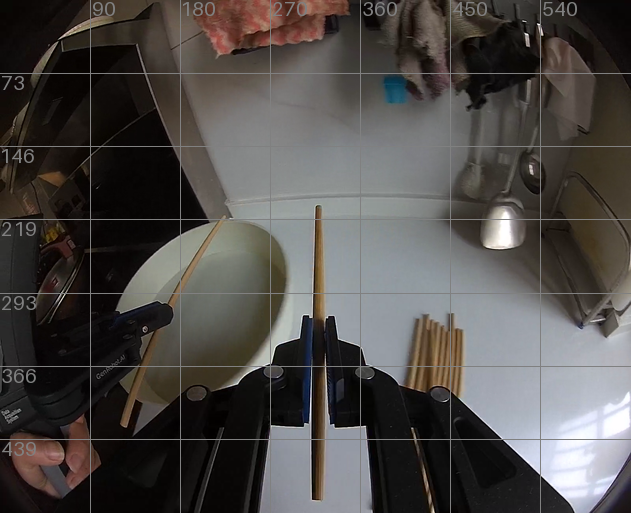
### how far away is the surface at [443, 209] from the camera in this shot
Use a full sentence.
From the viewpoint of this photo, the surface at [443, 209] is 15.2 inches away.

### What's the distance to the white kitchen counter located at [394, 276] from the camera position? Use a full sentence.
The z-distance from the camera to the white kitchen counter located at [394, 276] is 13.2 inches.

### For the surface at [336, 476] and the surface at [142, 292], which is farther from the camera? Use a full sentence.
Looking at the surface at [336, 476] and the surface at [142, 292], the one further back is the surface at [142, 292].

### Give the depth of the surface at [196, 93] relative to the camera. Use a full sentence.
The image puts the surface at [196, 93] at a depth of 11.9 inches.

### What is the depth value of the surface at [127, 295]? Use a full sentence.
Relative to the camera, the surface at [127, 295] sits at a depth of 11.7 inches.

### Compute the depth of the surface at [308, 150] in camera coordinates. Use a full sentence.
The camera is separated from the surface at [308, 150] by 14.6 inches.

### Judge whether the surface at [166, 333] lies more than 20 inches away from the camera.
Nope

